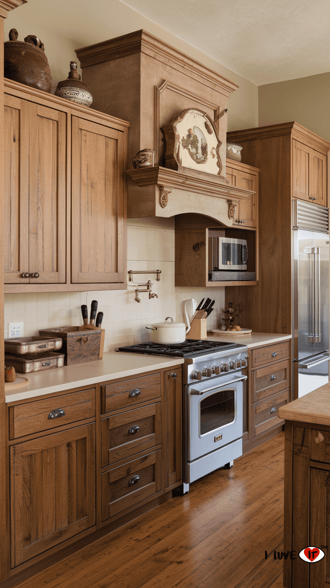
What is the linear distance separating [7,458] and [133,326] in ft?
5.52

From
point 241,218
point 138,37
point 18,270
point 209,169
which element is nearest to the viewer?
point 18,270

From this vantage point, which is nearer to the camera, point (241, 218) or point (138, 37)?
point (138, 37)

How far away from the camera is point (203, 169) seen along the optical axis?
3.61 m

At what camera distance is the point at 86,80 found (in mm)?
3389

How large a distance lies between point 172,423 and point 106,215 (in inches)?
53.0

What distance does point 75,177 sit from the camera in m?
2.80

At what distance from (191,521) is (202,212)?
2.03 meters

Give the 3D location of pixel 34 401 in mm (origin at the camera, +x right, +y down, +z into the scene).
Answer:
(-578, 479, 2211)

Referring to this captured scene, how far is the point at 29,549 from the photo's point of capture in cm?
221

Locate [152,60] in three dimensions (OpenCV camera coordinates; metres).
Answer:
(-0.08, -1.51, 3.23)

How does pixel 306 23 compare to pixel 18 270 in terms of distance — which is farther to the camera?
pixel 306 23

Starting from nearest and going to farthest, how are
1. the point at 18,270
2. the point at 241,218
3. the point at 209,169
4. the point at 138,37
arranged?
the point at 18,270 → the point at 138,37 → the point at 209,169 → the point at 241,218

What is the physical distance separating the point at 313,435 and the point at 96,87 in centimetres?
261

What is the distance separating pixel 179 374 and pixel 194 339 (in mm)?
842

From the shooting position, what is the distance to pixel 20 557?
2.18 meters

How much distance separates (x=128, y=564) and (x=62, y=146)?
2.16 meters

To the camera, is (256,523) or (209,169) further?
(209,169)

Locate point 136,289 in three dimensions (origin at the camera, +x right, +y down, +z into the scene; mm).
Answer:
(-207, -35, 3680)

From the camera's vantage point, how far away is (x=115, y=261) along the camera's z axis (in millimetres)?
3121

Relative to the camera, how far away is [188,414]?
3.14 m

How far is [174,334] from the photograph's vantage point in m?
3.54

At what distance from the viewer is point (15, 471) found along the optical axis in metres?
2.15
